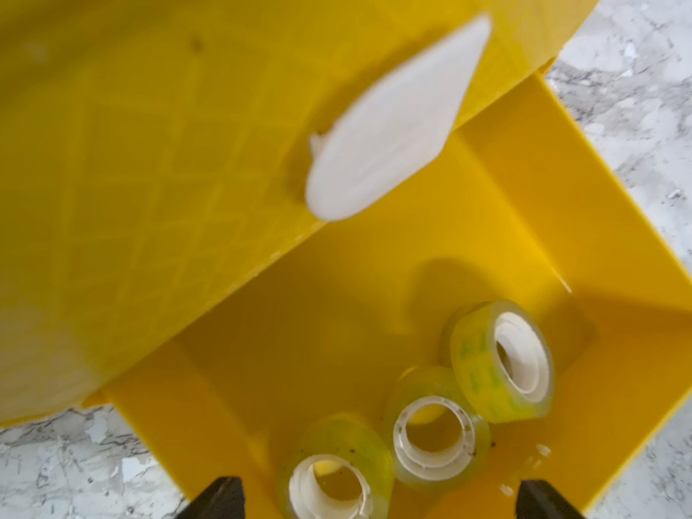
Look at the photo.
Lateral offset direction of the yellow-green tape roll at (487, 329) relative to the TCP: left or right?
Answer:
right
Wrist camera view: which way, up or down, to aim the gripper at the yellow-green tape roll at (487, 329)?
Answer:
up
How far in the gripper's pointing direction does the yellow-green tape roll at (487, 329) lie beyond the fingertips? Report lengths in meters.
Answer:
0.054
